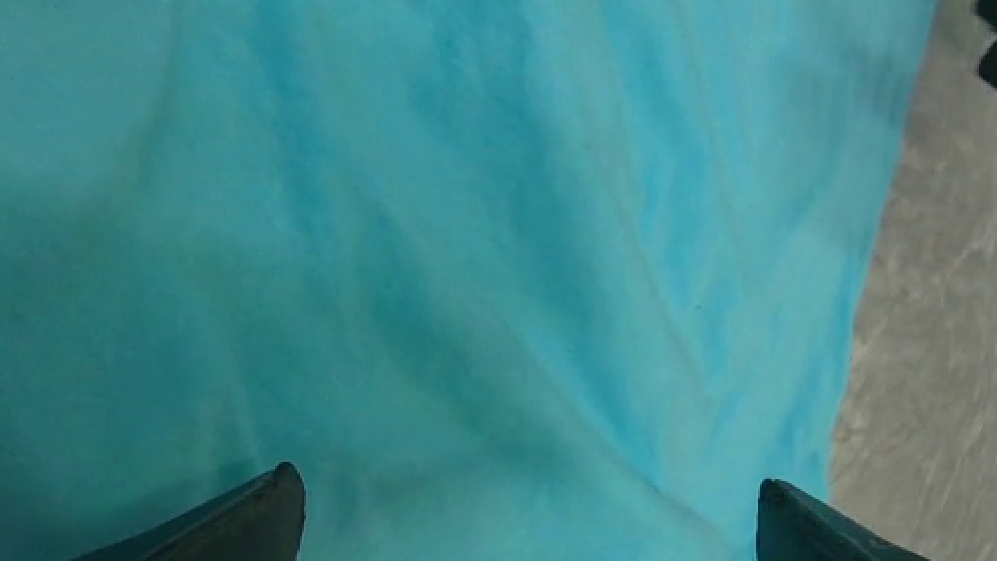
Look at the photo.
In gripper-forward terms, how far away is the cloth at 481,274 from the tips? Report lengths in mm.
84mm
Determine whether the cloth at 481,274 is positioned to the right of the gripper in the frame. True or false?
false
